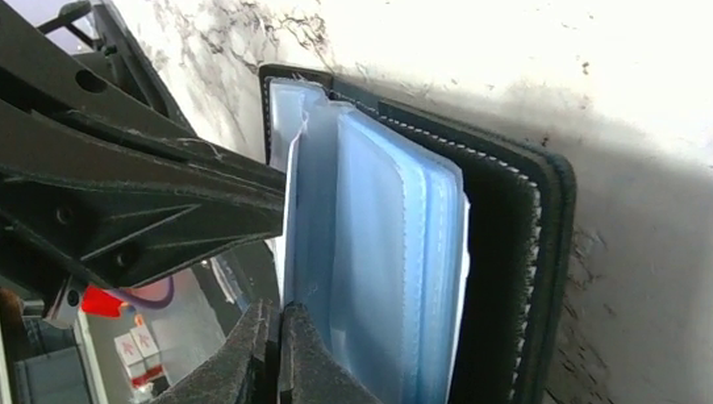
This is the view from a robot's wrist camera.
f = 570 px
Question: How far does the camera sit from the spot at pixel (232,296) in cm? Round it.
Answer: 33 cm

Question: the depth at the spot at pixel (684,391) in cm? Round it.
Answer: 10 cm

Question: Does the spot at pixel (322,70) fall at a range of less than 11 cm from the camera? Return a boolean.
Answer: false

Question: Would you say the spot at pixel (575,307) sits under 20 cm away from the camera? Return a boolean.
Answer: true

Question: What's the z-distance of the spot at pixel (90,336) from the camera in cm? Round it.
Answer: 219 cm

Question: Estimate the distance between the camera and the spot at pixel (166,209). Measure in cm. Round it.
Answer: 18 cm

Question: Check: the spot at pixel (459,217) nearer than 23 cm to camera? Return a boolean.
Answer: true

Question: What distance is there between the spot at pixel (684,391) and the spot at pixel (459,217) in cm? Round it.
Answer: 5 cm

